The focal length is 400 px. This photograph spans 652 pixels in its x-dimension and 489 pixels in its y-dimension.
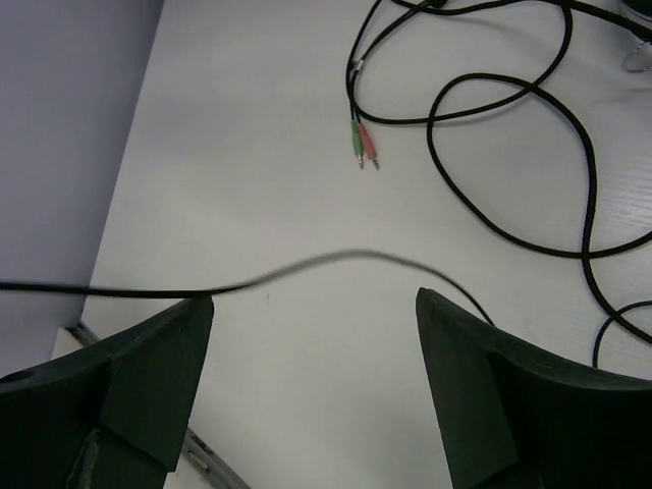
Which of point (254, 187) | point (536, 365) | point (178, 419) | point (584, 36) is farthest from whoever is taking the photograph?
point (254, 187)

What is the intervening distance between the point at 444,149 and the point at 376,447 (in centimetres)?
25.1

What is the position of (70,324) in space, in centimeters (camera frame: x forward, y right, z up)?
(73.1, -47.2, -14.1)

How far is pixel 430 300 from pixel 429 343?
0.048 feet

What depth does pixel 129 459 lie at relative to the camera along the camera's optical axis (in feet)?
0.287

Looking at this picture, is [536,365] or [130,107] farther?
[130,107]

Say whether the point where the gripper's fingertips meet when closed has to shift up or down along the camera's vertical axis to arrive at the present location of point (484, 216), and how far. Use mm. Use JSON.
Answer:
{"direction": "up", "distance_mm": 42}

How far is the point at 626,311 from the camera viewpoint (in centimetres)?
24.0

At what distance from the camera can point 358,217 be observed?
1.218 ft

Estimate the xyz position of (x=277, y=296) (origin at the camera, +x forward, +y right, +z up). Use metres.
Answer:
(0.420, -0.052, -0.051)

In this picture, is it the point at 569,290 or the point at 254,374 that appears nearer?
the point at 569,290

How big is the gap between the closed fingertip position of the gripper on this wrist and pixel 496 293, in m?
0.189

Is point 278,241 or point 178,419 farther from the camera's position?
point 278,241

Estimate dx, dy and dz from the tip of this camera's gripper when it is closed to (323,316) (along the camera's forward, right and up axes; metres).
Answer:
(0.231, 0.001, -0.046)

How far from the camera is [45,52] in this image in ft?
2.060

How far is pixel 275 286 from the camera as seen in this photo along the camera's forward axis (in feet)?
1.390

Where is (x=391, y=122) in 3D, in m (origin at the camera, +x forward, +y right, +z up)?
(0.361, 0.057, 0.112)

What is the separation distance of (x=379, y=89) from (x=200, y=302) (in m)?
0.307

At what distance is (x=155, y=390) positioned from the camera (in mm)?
100

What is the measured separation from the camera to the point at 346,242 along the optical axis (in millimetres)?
375

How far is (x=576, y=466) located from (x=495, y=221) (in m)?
0.258

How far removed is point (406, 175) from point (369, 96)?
94mm

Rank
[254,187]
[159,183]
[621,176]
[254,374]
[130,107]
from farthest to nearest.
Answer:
[130,107]
[159,183]
[254,187]
[254,374]
[621,176]

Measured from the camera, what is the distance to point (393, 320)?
0.335m

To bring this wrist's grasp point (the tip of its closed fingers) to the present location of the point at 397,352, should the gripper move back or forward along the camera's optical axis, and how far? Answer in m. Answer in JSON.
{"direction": "forward", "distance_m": 0.179}

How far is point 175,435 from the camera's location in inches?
4.44

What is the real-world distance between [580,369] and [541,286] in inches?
8.57
